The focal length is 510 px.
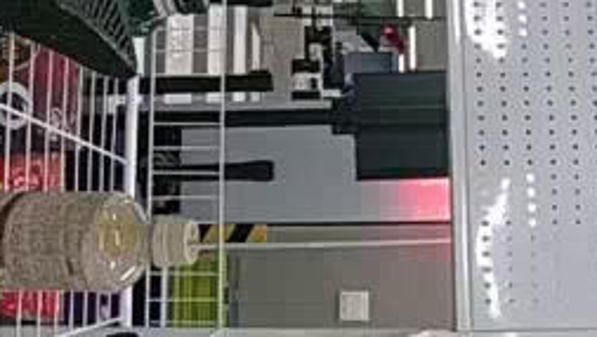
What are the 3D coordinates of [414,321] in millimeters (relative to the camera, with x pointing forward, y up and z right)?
(2066, -640, 482)

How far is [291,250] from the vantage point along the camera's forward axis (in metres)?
2.184

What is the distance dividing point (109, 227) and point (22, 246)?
0.049 m

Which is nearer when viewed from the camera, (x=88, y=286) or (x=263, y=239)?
(x=88, y=286)

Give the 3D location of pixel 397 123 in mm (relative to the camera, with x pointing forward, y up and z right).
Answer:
(1482, 129, 289)

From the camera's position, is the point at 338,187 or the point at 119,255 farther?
the point at 338,187

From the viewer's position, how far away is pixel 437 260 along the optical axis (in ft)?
6.933

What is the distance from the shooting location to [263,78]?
1792 millimetres

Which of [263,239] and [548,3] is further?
[263,239]

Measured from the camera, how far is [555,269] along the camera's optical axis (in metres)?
0.500

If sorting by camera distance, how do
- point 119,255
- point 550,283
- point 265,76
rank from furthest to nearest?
point 265,76 > point 550,283 > point 119,255

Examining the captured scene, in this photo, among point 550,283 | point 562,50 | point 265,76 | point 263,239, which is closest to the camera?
point 550,283

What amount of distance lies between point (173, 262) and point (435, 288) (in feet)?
6.361

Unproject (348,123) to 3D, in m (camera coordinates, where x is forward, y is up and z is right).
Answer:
(1.485, 0.127, 0.145)

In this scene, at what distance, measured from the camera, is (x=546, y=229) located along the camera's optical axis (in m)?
0.508

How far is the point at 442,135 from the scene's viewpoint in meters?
1.501

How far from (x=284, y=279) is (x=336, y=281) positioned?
0.221m

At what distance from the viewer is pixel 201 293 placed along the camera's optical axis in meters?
1.855

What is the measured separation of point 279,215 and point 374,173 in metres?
0.748

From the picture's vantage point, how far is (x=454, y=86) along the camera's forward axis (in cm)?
54.2

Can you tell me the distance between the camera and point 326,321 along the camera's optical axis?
2105 mm

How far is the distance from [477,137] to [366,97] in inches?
40.90

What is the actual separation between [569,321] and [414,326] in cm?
166.4
